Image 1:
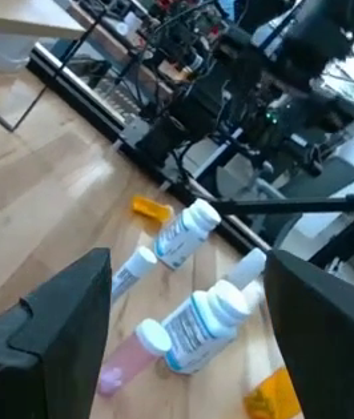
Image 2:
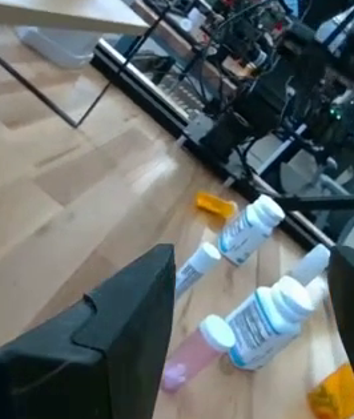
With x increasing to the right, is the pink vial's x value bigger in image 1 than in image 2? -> No
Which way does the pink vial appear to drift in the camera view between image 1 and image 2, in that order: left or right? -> Right
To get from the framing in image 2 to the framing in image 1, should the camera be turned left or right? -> Right
